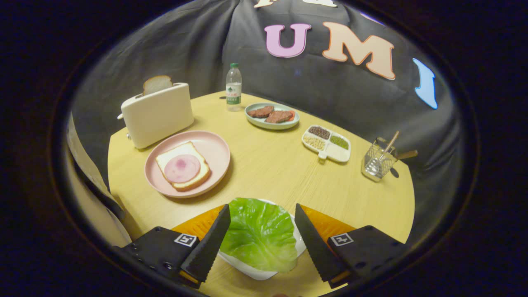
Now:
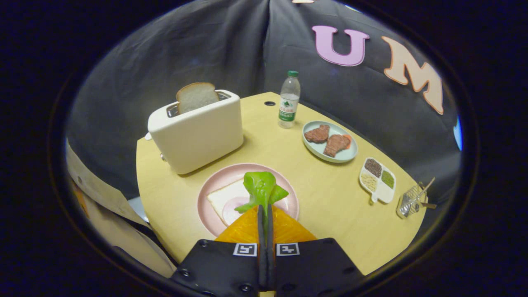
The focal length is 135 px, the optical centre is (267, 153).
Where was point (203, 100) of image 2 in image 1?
[162, 88]
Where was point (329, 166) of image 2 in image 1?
[271, 133]
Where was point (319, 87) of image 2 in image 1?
[268, 79]
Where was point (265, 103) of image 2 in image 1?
[219, 97]
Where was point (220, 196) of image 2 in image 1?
[166, 156]
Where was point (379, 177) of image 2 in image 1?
[327, 139]
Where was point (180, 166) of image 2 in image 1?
[140, 140]
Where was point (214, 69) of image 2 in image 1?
[178, 73]
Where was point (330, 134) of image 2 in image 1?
[273, 111]
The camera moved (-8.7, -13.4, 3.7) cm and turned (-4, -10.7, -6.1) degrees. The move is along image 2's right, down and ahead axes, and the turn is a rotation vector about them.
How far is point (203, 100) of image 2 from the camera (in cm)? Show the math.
In image 1: (162, 88)
Lens distortion: too large to triangulate
Depth by eye ≈ 24.8 cm
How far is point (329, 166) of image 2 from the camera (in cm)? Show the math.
In image 1: (271, 133)
Lens distortion: too large to triangulate
Depth by eye ≈ 36.1 cm
